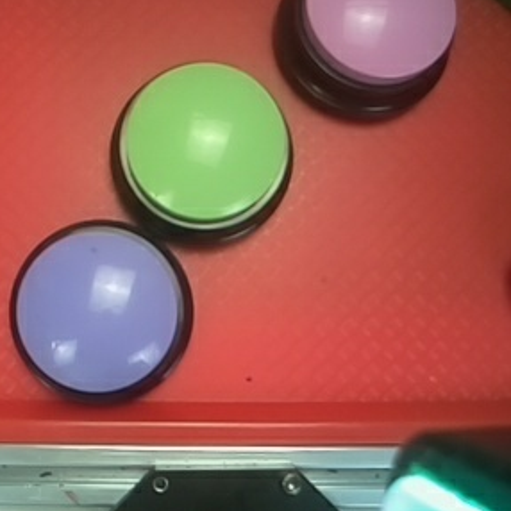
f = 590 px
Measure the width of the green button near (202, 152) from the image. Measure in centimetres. 8.0 centimetres
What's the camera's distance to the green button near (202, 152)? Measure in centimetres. 25.9 centimetres
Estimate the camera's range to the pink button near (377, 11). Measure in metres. 0.261 metres
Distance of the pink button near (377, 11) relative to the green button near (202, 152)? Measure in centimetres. 10.4 centimetres
